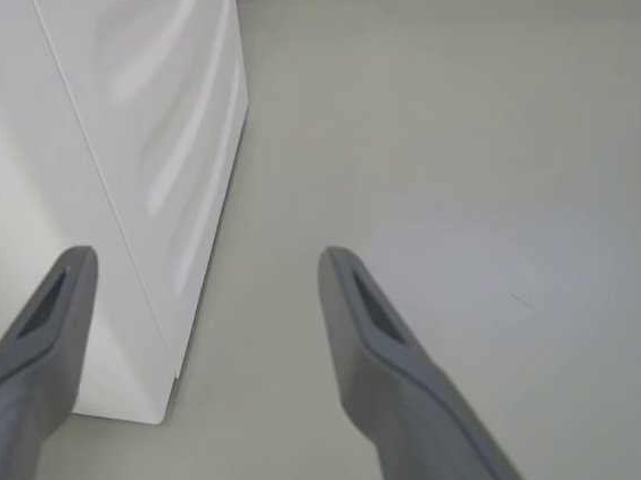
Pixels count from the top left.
Give me the depth of the spot at (x=619, y=130). Use centimeters. Round it. Format: JSON
=> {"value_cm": 64}
Which lies at a shorter distance from the camera: the spot at (x=345, y=208) or the spot at (x=174, y=427)? Format: JSON
=> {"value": "spot at (x=174, y=427)"}
Which of the spot at (x=437, y=100) and the spot at (x=66, y=31) is at the greater distance from the camera? Format: JSON
=> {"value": "spot at (x=437, y=100)"}
Report the point-to-point distance between the spot at (x=545, y=419) and the spot at (x=345, y=208). Use centimeters. Round it. Format: JSON
=> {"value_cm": 24}
